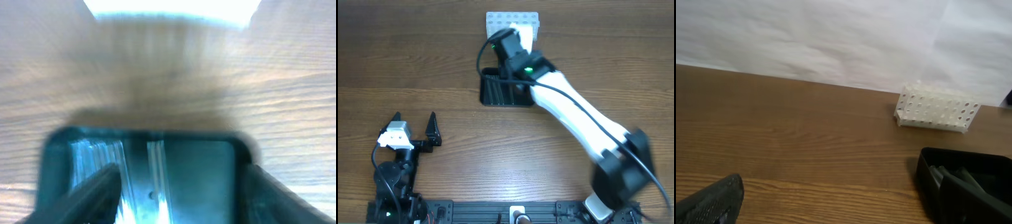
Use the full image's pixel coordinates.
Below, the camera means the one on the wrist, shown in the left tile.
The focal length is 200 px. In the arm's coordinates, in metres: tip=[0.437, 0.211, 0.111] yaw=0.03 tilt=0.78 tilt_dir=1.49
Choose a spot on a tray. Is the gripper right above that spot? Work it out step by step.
Tray: pixel (53, 156)
Going straight down, the gripper lands at: (180, 160)
Offset right in the image ≈ -0.117 m
Offset up in the image ≈ 0.005 m
Image right, in the arm's axes = (cos(yaw), sin(yaw)) = (cos(0.03), sin(0.03)) = (1.000, 0.030)
Image up, in the arm's axes = (-sin(yaw), cos(yaw)) = (-0.030, 1.000)
Move = offset right × image right + offset up × image up = -0.117 × (1.000, 0.030) + 0.005 × (-0.030, 1.000) = (-0.117, 0.001) m
Target = tip + move = (0.437, 0.211) + (-0.117, 0.001) = (0.320, 0.212) m
Distance to move = √((-0.117)² + 0.001²) = 0.117 m
Lined up (within 0.02 m)? 0.117 ≥ 0.02, so no
